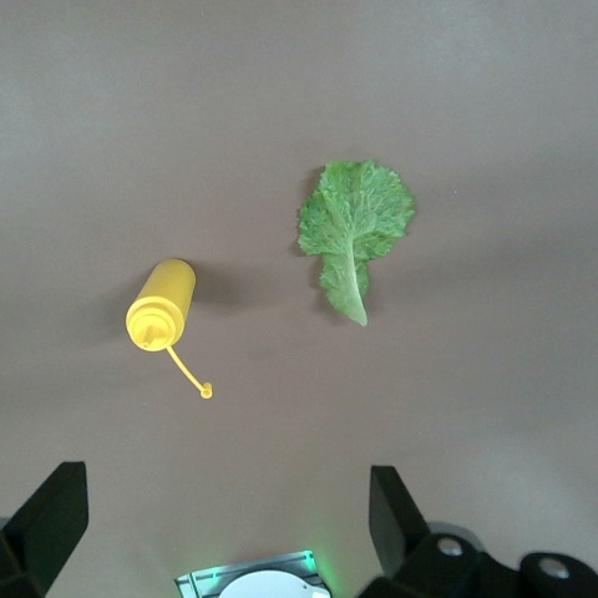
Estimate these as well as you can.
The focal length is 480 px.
Q: If I want to set a napkin beside the yellow bottle at pixel <160, 308> on the side facing the lettuce leaf at pixel <359, 208>, which side of the yellow bottle at pixel <160, 308> is that in the image, left or right?
A: right
Q: Suppose the lettuce leaf at pixel <359, 208> gets carried past the yellow bottle at pixel <160, 308> to its far side. Would it go right or left across the image?
A: left
